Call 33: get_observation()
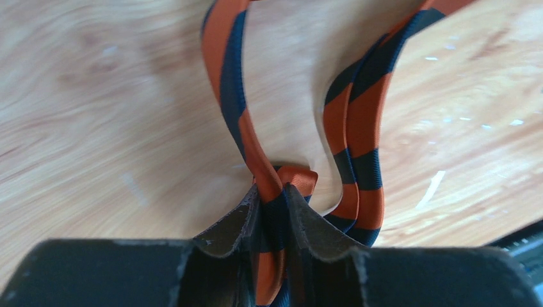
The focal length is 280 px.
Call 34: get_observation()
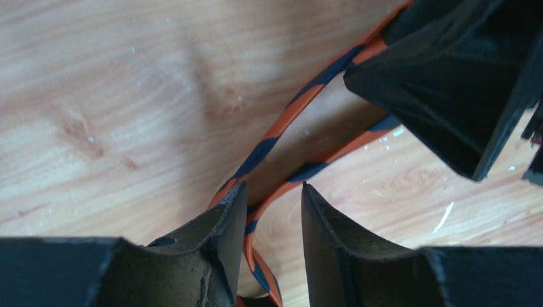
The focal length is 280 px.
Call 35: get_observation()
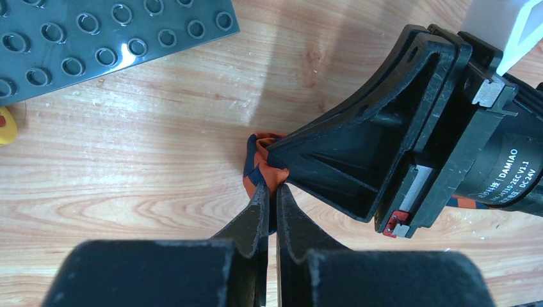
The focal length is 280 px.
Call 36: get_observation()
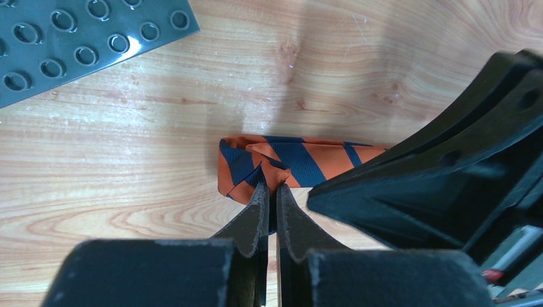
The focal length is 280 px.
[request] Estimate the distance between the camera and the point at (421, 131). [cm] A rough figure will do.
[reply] 14 centimetres
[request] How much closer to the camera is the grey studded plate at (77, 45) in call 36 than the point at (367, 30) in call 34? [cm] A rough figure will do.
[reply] 4 centimetres
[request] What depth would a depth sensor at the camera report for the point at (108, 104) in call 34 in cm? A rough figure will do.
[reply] 16 centimetres
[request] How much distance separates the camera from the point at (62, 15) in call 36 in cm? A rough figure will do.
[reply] 12 centimetres
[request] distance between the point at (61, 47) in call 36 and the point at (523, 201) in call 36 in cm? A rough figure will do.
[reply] 21 centimetres
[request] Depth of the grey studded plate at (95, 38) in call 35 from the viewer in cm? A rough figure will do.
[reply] 14 centimetres
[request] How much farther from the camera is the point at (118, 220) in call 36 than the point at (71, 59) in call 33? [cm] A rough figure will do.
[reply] 7 centimetres
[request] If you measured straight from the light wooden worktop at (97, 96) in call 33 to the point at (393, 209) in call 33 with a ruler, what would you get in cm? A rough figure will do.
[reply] 19 centimetres
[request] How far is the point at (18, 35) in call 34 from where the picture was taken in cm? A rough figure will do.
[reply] 14 centimetres
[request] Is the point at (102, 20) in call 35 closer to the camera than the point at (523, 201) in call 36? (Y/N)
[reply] N
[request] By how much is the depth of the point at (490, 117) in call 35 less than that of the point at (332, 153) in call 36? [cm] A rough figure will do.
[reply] 10 centimetres
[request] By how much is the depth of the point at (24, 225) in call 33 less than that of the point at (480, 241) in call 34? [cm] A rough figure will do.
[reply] 14 centimetres
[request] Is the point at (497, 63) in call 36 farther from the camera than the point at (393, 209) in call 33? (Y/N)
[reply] N
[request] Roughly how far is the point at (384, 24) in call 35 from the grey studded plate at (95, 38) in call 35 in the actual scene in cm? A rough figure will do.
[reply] 18 centimetres
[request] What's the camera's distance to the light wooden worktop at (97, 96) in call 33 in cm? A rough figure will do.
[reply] 12 centimetres
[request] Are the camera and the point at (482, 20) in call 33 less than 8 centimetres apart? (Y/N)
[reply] N
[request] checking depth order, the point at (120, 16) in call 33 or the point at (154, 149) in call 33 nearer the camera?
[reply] the point at (120, 16) in call 33
